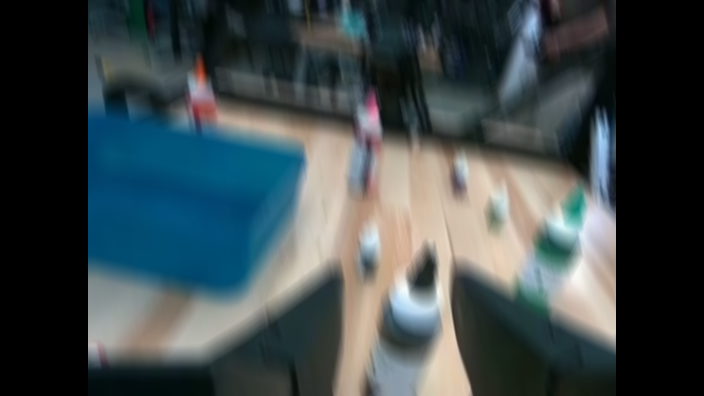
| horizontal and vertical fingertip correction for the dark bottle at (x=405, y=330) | Right 1.1 cm, down 7.4 cm. |
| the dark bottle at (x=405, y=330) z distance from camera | 21.2 cm. |
